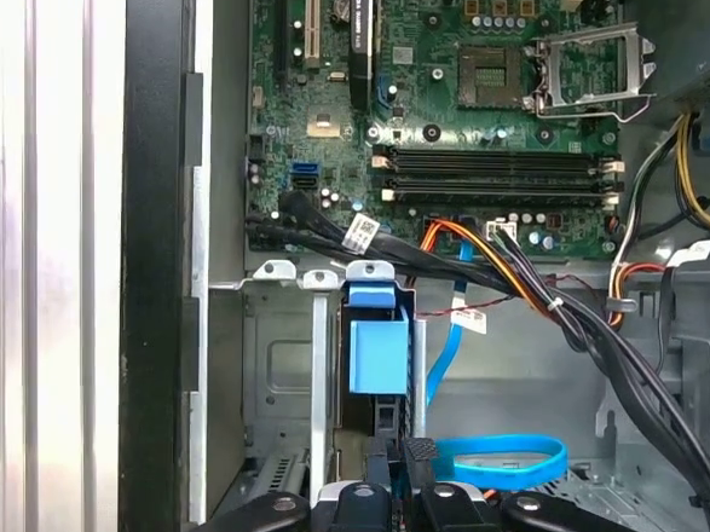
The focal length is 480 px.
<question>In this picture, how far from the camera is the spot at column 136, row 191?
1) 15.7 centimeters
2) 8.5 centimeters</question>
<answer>1)</answer>
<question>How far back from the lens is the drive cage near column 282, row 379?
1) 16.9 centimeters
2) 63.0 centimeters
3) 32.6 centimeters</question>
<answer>3)</answer>
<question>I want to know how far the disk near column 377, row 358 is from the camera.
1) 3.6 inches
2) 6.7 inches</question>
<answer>2)</answer>
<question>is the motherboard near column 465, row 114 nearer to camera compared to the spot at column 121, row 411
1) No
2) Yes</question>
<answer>1)</answer>
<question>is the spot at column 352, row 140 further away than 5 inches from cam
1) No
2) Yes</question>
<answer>2)</answer>
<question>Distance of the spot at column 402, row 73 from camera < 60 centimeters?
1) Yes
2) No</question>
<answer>1)</answer>
